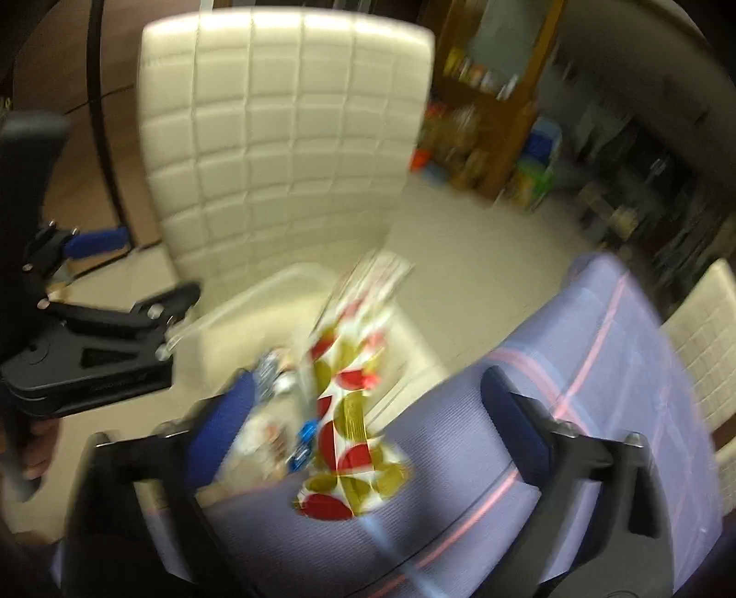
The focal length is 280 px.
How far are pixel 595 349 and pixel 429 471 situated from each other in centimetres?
22.0

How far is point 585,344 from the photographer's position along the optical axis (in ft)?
0.707

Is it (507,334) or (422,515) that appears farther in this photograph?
(507,334)

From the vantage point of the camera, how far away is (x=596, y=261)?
354 millimetres

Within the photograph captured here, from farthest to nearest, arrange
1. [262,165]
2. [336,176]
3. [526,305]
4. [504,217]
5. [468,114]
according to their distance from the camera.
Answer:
[504,217] > [468,114] > [526,305] > [336,176] > [262,165]

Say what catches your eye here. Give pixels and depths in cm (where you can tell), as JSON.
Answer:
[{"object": "red-and-gold snack wrapper", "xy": [353, 414]}, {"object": "purple checked tablecloth", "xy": [575, 367], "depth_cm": 19.5}]

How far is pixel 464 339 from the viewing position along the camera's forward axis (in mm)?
1168

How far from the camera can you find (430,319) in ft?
3.927

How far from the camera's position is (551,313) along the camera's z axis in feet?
0.809

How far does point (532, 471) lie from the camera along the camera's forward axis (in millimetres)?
66

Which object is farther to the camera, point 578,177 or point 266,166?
point 578,177

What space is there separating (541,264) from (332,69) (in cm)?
190.7

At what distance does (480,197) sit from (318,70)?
6.925 feet

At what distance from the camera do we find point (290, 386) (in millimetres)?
412

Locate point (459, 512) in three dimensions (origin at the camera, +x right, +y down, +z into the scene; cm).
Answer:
(5.0, 11.8, 11.5)

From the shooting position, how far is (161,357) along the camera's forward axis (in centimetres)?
8.9

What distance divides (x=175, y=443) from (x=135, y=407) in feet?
3.284

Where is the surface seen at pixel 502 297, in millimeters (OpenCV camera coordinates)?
(719, 11, 1393)
